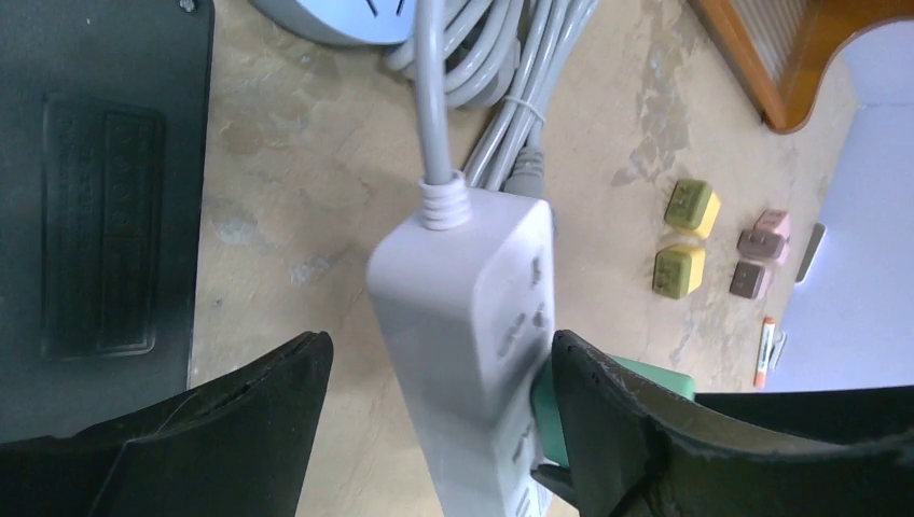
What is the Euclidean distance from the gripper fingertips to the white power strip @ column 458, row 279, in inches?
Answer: 1.9 inches
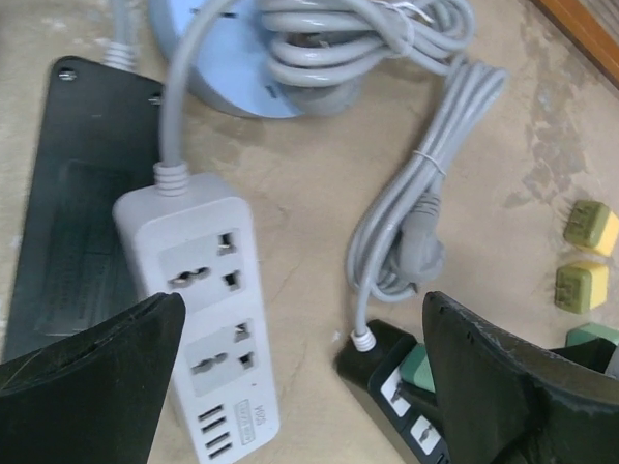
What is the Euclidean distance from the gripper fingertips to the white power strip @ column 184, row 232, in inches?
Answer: 2.4 inches
